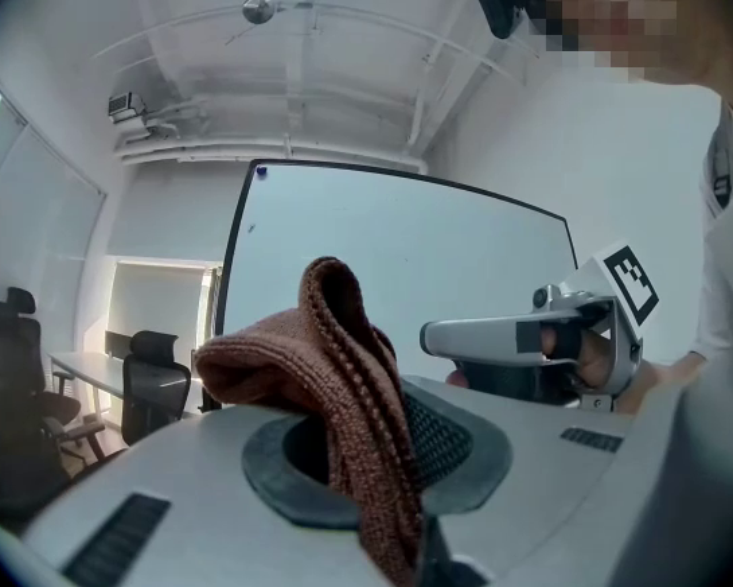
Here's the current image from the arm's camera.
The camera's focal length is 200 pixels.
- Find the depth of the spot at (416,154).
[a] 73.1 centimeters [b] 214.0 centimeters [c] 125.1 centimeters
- b
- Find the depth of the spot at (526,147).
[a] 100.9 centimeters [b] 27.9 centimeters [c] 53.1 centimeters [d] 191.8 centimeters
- a
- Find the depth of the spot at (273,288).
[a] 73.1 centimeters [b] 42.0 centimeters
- b
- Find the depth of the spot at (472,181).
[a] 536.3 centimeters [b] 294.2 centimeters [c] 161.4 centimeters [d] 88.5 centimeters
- c
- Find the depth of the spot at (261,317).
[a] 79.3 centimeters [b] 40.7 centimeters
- b
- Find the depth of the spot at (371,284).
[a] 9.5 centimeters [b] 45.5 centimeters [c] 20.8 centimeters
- b
